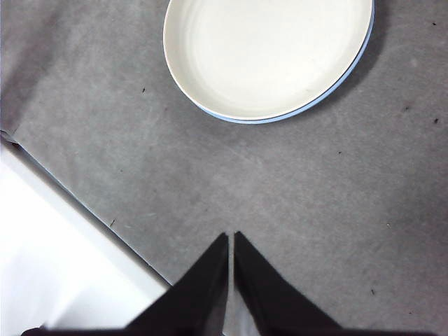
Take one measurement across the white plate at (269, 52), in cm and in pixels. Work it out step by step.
True size ≈ 19.1 cm
Edge pixels: (166, 62), (358, 62)
Apparent size = 358 - 166 = 192 px
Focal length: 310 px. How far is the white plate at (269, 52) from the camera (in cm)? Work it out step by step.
Depth = focal length * true size / apparent size = 310 * 19.1 / 192 = 30.8 cm
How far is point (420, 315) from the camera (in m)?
0.237
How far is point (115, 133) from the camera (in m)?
0.377
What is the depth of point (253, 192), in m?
0.303
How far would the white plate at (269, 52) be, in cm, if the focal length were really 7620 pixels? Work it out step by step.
Depth = focal length * true size / apparent size = 7620 * 19.1 / 192 = 758.0 cm
